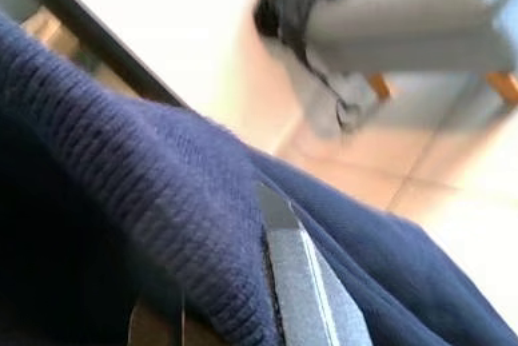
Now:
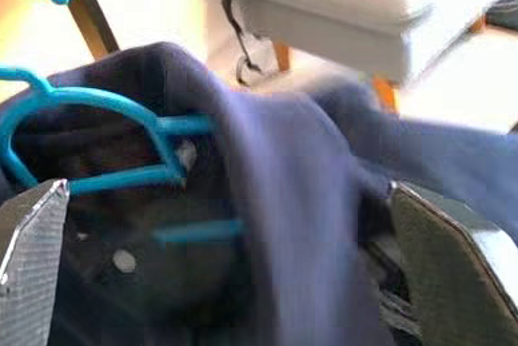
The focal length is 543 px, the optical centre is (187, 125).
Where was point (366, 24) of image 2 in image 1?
[448, 25]
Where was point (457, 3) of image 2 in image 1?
out of view
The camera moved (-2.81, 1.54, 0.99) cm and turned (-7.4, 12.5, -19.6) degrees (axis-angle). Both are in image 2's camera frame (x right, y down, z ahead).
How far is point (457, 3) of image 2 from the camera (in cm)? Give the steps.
Match in image 1: out of view, so can't triangulate
Depth ≈ 98.4 cm
